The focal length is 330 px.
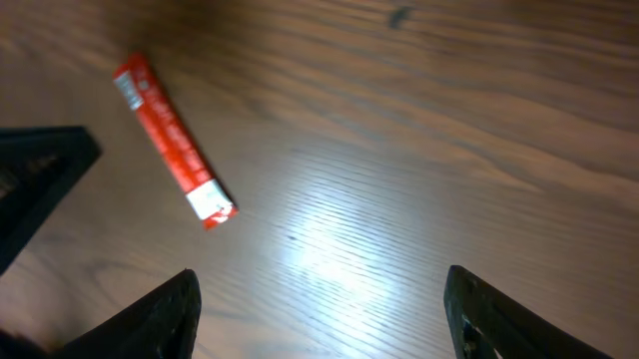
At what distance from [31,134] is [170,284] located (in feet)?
0.44

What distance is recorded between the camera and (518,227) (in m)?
0.21

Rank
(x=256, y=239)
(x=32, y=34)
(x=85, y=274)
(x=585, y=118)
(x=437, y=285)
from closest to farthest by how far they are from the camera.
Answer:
(x=585, y=118) < (x=437, y=285) < (x=256, y=239) < (x=32, y=34) < (x=85, y=274)

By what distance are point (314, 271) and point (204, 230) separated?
0.11m

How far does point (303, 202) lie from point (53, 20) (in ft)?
0.92

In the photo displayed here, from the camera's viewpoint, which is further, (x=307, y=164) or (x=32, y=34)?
(x=32, y=34)

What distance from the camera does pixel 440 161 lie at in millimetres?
214

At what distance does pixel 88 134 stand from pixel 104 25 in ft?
0.52

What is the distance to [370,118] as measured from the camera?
0.728 ft

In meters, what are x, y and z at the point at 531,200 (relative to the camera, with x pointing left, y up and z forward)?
(-0.135, -0.014, 0.202)

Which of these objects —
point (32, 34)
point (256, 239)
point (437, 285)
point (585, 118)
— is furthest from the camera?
point (32, 34)

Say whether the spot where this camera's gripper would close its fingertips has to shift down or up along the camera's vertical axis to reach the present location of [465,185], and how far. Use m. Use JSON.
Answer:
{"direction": "up", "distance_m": 0.030}

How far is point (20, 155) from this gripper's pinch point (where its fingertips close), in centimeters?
15.4

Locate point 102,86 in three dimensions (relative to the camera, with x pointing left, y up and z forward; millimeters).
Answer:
(193, 83, 289)

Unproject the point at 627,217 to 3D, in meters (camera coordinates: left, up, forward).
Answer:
(-0.182, -0.023, 0.188)

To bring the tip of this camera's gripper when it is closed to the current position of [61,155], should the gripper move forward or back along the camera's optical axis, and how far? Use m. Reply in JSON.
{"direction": "forward", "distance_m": 0.068}

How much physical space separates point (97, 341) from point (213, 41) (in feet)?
0.76

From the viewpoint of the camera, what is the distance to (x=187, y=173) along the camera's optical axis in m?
0.27

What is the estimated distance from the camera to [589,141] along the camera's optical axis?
0.18m

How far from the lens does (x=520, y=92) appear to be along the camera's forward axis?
0.19 m

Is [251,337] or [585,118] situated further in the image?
[251,337]

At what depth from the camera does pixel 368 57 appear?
0.21 metres

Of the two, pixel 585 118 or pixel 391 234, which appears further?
pixel 391 234

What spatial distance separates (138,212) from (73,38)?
0.17 metres

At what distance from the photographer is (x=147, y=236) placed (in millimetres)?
315

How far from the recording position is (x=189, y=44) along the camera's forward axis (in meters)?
0.25

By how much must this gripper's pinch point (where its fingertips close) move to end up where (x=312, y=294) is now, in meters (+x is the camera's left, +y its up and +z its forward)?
(0.004, -0.062, 0.175)
